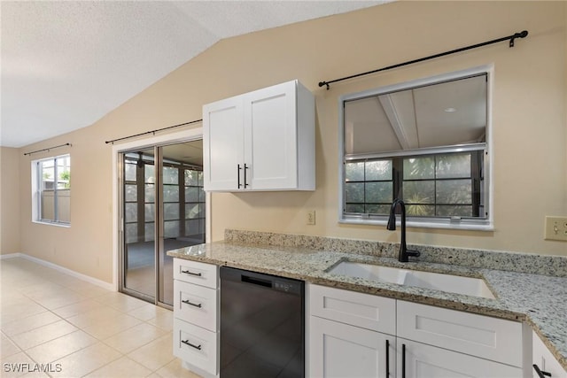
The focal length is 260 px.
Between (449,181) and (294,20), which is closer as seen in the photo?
(449,181)

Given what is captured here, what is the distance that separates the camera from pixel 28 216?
18.5 feet

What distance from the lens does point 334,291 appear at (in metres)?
1.38

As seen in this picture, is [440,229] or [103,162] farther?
[103,162]

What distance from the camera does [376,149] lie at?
1.95 metres

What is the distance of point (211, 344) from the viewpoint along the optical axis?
6.06ft

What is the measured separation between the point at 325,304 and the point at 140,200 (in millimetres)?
3054

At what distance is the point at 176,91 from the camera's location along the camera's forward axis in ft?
9.80

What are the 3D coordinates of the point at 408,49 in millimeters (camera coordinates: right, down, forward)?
(843, -941, 1769)

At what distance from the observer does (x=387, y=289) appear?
123cm

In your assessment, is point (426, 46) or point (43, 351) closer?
point (426, 46)

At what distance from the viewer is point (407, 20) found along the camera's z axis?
1.76 m

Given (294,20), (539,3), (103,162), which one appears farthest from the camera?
(103,162)

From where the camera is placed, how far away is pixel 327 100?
2066 millimetres

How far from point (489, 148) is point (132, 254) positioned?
13.4 feet

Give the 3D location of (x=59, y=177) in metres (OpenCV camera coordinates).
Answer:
(-4.39, -0.23, 5.16)

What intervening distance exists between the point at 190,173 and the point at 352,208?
193cm

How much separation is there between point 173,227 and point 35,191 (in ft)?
14.9

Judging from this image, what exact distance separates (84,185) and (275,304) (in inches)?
162

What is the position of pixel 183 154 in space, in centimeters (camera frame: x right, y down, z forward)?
(-117, -41, 310)

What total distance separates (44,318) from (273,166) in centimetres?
319

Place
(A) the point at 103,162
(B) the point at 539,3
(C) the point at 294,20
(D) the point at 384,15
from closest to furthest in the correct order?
(B) the point at 539,3 → (D) the point at 384,15 → (C) the point at 294,20 → (A) the point at 103,162

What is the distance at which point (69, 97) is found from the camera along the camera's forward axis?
3369 millimetres
